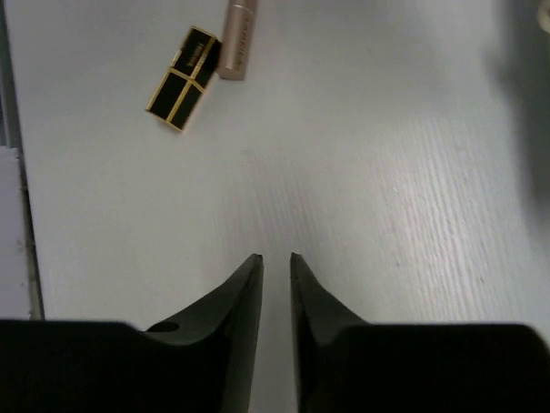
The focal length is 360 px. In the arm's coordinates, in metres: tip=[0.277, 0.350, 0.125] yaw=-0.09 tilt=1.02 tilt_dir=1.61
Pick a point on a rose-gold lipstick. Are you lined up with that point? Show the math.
Rose-gold lipstick: pixel (231, 43)
Going straight down, the gripper lands at: (312, 264)
Offset right in the image ≈ -0.058 m
Offset up in the image ≈ 0.161 m
Image right, in the arm's axes = (cos(yaw), sin(yaw)) = (cos(-0.09), sin(-0.09)) = (0.996, -0.090)
Image up, in the arm's axes = (-sin(yaw), cos(yaw)) = (0.090, 0.996)
Move = offset right * image right + offset up * image up = -0.058 * (0.996, -0.090) + 0.161 * (0.090, 0.996) = (-0.043, 0.166) m
Goal = tip + move = (0.277, 0.350) + (-0.043, 0.166) = (0.234, 0.516) m
Length of the move = sqrt((-0.043)^2 + 0.166^2) = 0.171 m
Lined up (within 0.02 m)? 0.171 >= 0.02, so no
